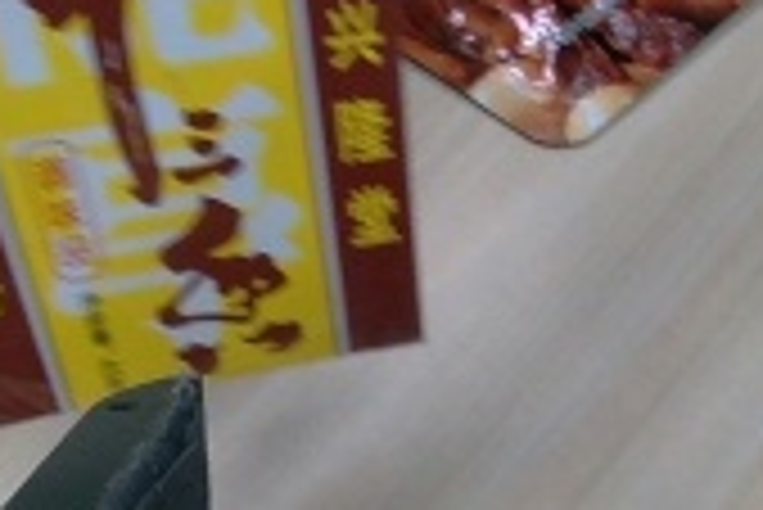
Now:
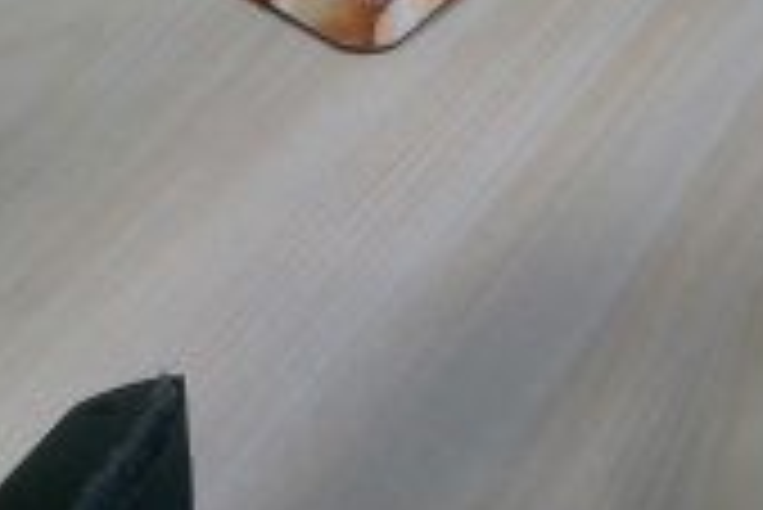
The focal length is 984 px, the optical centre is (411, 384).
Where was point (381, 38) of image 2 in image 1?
[572, 134]
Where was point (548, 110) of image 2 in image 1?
[730, 213]
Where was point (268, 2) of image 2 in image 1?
[466, 92]
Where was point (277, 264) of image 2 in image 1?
[478, 351]
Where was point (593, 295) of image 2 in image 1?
out of view
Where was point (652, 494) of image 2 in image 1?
out of view
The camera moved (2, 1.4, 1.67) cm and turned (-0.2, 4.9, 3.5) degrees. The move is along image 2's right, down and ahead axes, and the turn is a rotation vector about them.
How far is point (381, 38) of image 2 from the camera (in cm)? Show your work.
Match in image 1: (572, 134)
Lens distortion: small
Corrected for the turn = (572, 134) rotated by (0.2, -4.9, -3.5) degrees = (471, 126)
Disparity in x = 471 - 381 = 90 px
Pixels from centre = 471 - 411 = 60 px
Depth = (focal length * move right - pixels from centre * move ahead) / disparity = (984 * 2 - 60 * 1.67) / 90 = (1968 - 100.2) / 90 = 1867.8 / 90 = 20.8 cm
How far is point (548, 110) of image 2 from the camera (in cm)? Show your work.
Match in image 1: (730, 213)
Lens distortion: small
Corrected for the turn = (730, 213) rotated by (0.2, -4.9, -3.5) degrees = (629, 197)
Disparity in y = 197 - 110 = 87 px
Pixels from centre = 197 - 384 = -187 px
Depth = (focal length * move down - pixels from centre * move ahead) / disparity = (984 * 1.4 - (-187) * 1.67) / 87 = (1377.6 - (-312.29)) / 87 = 1689.89 / 87 = 19.4 cm
